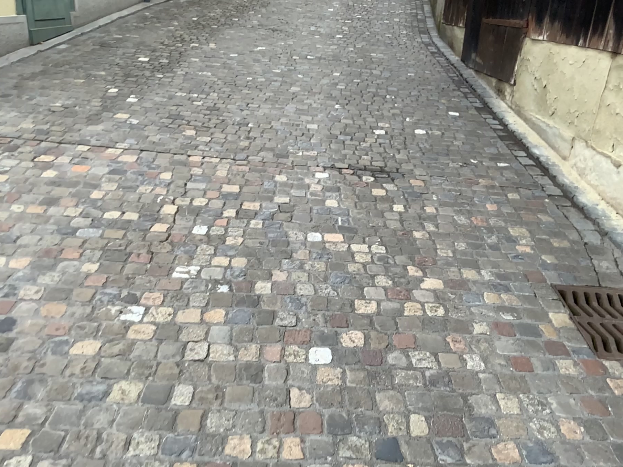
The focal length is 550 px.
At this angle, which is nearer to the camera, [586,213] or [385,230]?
[385,230]

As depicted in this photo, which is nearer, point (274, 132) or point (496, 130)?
point (274, 132)

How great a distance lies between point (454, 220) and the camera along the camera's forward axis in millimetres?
3123

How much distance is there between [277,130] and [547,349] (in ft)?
8.56

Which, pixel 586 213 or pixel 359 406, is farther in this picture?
pixel 586 213

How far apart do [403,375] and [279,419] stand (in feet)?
1.63

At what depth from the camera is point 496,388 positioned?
1993mm

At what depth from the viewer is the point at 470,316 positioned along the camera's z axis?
7.74ft

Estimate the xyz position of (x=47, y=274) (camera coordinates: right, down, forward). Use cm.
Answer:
(-116, 18, 240)

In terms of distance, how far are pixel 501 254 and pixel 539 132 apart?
225 centimetres

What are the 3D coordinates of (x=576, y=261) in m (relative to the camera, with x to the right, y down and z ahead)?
(1.38, 0.15, 2.86)

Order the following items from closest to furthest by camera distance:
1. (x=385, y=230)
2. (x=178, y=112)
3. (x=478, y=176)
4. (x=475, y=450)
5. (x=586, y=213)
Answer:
1. (x=475, y=450)
2. (x=385, y=230)
3. (x=586, y=213)
4. (x=478, y=176)
5. (x=178, y=112)

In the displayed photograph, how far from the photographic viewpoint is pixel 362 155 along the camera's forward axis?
3864 mm

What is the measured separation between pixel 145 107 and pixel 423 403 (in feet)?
11.5

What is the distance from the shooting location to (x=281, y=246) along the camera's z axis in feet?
9.03

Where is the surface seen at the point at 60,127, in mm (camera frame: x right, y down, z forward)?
(-1820, -766, 3960)

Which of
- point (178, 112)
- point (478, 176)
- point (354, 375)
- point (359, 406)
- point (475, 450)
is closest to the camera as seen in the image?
point (475, 450)

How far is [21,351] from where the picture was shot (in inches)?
78.4

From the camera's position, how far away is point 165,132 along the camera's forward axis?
396 centimetres

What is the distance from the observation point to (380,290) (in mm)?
2482

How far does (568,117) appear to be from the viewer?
404cm

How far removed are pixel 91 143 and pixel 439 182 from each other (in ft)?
7.69

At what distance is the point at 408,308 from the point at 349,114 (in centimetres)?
259
